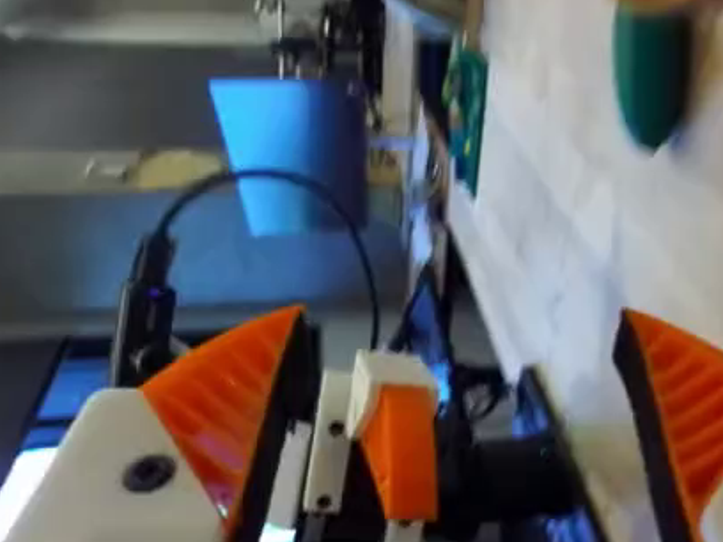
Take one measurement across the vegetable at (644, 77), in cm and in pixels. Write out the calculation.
Real size ≈ 3.5 cm
Endpoints: (618, 76), (690, 81)
Size in the image = sqrt((690 - 618)^2 + (81 - 76)^2) = 72 px
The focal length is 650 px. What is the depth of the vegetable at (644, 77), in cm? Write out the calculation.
Depth = focal length * real size / size in the image = 650 * 3.5 / 72 = 31.6 cm
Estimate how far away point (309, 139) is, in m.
1.887
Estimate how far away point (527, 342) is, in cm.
62.7
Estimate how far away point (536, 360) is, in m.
0.602
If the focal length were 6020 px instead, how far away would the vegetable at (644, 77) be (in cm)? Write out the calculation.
Depth = focal length * real size / size in the image = 6020 * 3.5 / 72 = 292.6 cm
